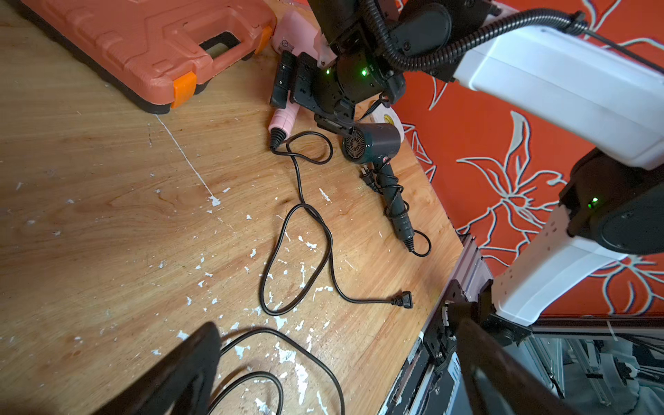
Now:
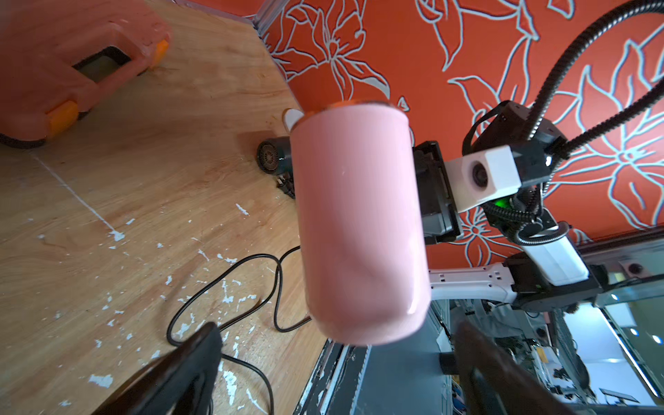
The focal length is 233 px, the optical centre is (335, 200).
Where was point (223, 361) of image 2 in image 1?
[295, 352]
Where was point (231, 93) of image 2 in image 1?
hidden
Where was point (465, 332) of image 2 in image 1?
on the gripper
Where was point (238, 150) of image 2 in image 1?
[324, 136]
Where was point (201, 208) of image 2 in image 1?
[286, 187]
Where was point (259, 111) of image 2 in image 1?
hidden
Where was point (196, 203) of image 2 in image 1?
[283, 182]
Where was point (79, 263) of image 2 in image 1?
[182, 221]
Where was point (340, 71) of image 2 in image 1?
hidden
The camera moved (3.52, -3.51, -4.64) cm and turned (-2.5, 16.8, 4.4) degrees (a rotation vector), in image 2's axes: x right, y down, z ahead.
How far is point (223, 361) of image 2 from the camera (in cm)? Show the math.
In image 1: (295, 352)
Lens distortion: small, but non-square pixels can throw off triangulation
Depth ≈ 31.7 cm
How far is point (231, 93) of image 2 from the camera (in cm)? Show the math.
In image 1: hidden, so can't triangulate
Depth ≈ 51.4 cm
